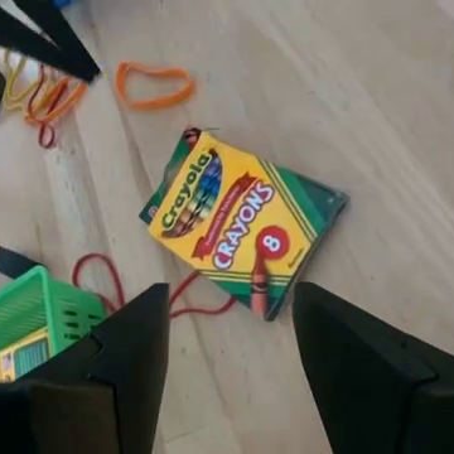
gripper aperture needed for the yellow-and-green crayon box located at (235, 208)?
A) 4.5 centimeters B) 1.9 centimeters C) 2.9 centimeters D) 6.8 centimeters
D

